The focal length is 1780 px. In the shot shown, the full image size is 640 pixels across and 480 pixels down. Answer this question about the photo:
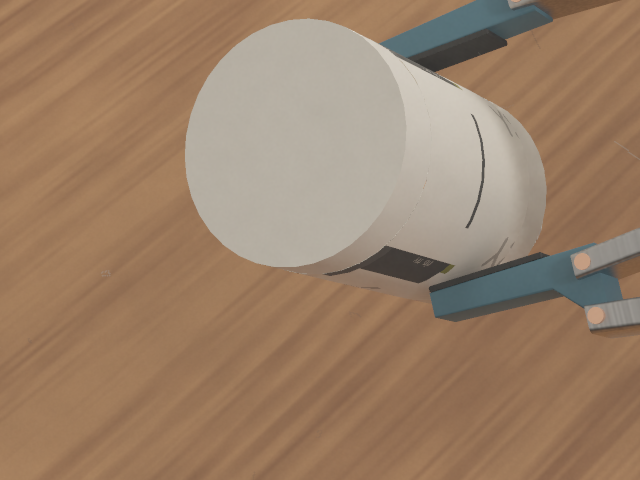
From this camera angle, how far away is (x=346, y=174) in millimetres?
444

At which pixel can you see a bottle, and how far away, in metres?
(358,164), 0.443 metres

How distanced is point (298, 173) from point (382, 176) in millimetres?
24

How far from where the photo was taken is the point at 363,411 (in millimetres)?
664

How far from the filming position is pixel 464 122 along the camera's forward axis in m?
0.47

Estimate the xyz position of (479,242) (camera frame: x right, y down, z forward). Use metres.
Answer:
(0.044, 0.001, 0.492)

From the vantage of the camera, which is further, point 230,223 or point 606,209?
point 606,209

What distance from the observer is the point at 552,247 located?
2.335 ft

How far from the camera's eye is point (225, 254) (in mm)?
707

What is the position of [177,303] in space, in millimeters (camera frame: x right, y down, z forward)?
(-55, 25, 692)

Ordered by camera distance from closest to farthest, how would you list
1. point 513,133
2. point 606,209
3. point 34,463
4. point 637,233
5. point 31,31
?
point 637,233 < point 513,133 < point 34,463 < point 606,209 < point 31,31

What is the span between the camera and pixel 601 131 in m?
0.75

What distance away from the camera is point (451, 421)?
0.66 meters

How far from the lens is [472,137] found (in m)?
0.48

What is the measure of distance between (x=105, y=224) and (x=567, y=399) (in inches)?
7.74

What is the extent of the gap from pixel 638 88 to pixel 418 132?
34.1 centimetres

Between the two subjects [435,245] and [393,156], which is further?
[435,245]

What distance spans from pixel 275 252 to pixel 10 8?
0.37 m
